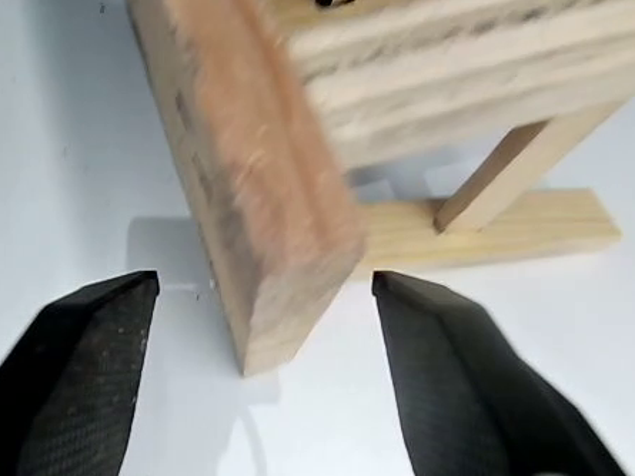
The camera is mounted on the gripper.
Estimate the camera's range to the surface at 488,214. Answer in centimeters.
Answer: ~22.0 cm.
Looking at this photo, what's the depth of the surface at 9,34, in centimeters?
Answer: ~24.2 cm.
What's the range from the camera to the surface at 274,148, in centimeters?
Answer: ~8.8 cm.
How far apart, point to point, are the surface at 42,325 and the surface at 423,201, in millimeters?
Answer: ~200 mm.
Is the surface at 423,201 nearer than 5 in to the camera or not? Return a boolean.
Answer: False
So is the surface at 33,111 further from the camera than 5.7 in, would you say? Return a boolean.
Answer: True
